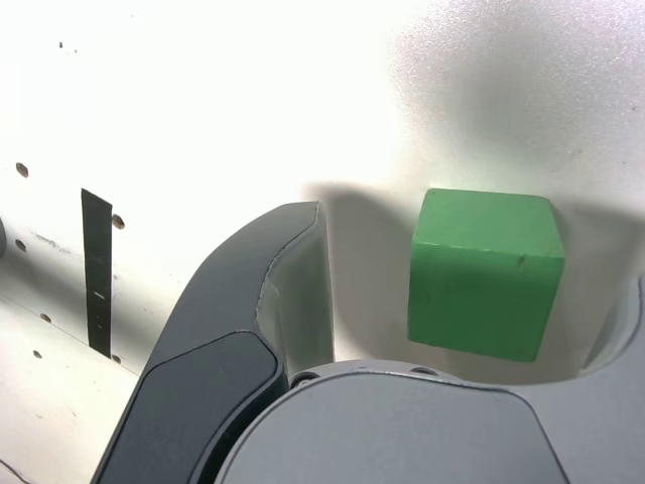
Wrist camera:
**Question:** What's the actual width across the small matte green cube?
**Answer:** The true width of the small matte green cube is 1.5 inches.

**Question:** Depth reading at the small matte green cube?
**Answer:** Along the camera's viewing axis, the small matte green cube is 4.3 inches out.

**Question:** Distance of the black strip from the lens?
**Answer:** The black strip has a depth from the camera of 8.5 inches.

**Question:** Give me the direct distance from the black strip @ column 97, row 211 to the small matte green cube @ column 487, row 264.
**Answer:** distance from the black strip @ column 97, row 211 to the small matte green cube @ column 487, row 264 is roughly 7.9 inches

